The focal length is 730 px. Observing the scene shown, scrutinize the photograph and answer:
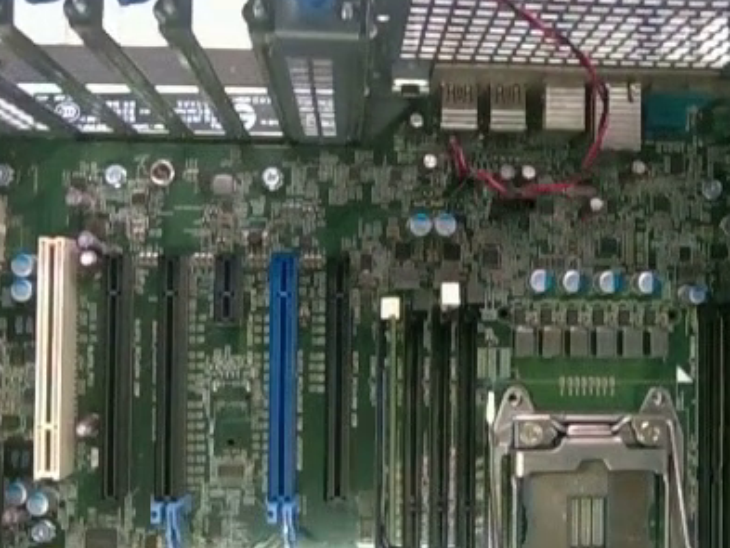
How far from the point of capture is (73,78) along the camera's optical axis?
0.21 meters

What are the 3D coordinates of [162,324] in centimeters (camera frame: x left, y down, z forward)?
(7.5, 1.9, 27.4)

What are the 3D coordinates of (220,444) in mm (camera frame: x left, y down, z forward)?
(54, 64, 274)

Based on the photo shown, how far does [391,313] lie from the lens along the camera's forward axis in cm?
25.8

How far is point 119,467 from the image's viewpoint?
0.883 ft

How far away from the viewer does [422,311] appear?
261 mm

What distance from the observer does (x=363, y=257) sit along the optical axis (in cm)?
28.0

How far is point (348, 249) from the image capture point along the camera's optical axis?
28.0 centimetres

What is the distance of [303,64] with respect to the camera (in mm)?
193

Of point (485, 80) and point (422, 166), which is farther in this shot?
point (422, 166)

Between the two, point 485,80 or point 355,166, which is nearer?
point 485,80

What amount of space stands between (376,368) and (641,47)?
0.14 metres

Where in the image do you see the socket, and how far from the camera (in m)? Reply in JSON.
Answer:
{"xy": [591, 502], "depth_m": 0.273}

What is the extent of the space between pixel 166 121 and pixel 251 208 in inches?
1.77

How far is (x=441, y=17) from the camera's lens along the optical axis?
0.21 m

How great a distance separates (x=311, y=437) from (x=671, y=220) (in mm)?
163

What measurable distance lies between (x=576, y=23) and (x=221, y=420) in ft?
0.60
